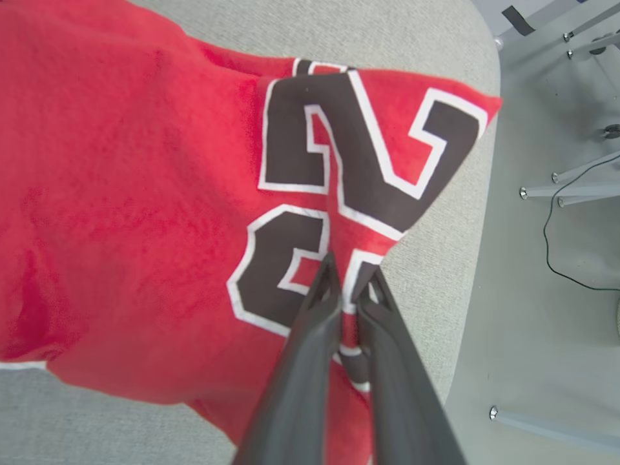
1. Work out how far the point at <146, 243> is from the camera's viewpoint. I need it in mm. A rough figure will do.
~122 mm
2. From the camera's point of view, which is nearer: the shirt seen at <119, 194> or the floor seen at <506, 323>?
The shirt
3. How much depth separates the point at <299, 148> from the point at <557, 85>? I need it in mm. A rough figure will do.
~1070 mm
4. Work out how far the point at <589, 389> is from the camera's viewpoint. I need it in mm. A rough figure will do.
~1064 mm
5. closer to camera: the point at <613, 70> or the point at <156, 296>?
The point at <156, 296>
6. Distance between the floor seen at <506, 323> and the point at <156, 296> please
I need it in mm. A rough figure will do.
~1096 mm
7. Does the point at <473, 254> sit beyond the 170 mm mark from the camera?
Yes
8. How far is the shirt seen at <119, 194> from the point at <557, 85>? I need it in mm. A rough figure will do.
~1617 mm
